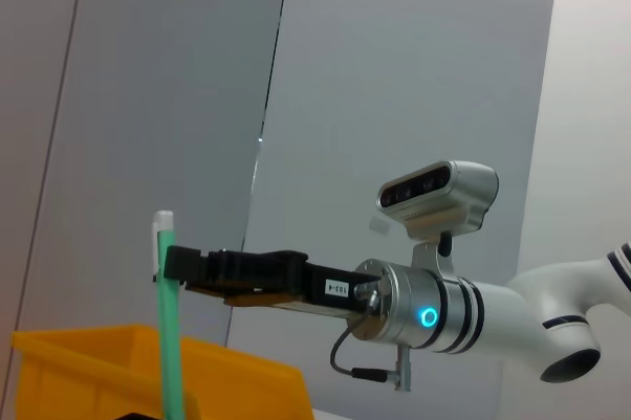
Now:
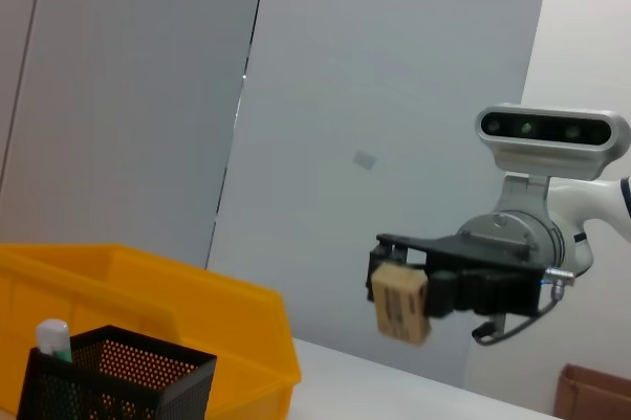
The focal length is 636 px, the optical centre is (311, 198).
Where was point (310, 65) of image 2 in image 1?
[321, 138]
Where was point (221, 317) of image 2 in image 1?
[243, 397]
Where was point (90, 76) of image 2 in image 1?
[111, 164]
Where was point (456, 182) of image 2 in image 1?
[471, 245]
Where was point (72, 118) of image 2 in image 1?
[94, 205]
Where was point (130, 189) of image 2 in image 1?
[150, 268]
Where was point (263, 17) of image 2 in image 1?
[273, 95]
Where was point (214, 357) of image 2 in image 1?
out of view
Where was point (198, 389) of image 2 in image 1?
out of view
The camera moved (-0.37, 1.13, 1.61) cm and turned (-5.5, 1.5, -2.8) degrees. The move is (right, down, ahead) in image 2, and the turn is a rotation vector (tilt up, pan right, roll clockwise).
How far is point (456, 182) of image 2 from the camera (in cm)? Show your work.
Same point in image 1: (471, 245)
Lens distortion: small
With the camera's turn undone = (471, 245) rotated by (5.5, -1.5, 2.8) degrees = (452, 191)
Parallax in y = 191 - 182 = 9 px, too small to triangulate
Estimated depth: about 92.2 cm
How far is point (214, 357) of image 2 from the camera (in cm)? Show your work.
Same point in image 1: out of view, so can't triangulate
Estimated depth: about 36.2 cm
